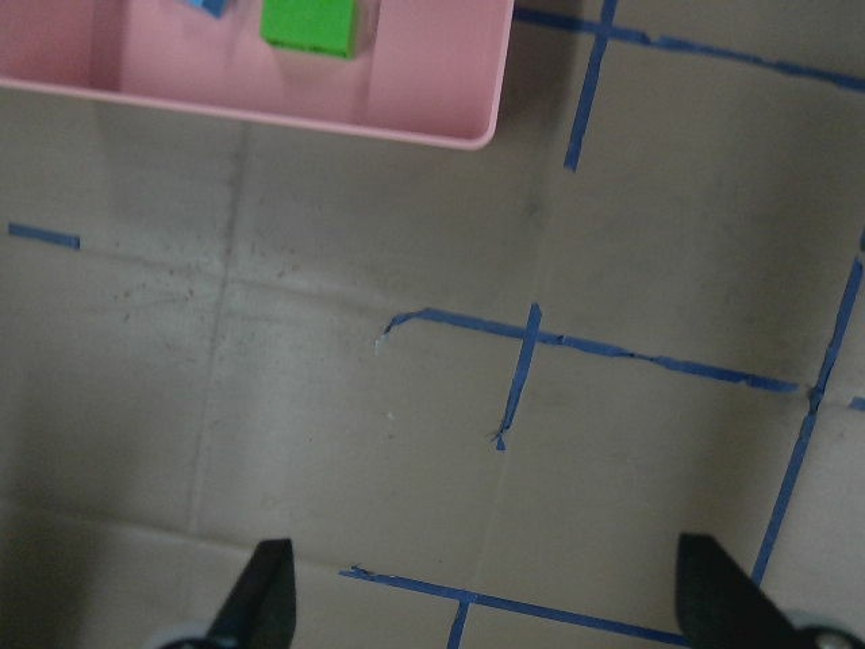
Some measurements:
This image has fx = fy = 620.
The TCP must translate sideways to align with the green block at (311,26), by 0.101 meters to the left.
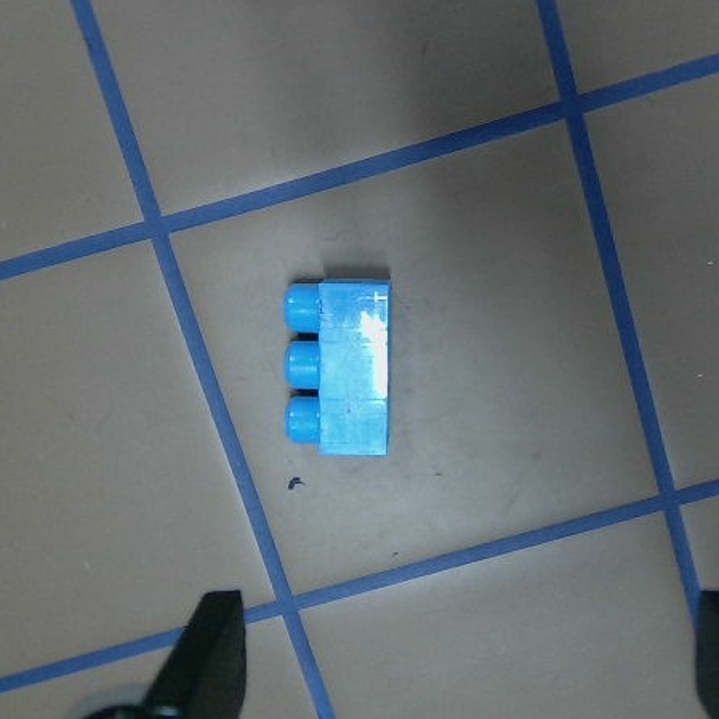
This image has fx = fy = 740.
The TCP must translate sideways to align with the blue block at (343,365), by 0.051 meters to the left.
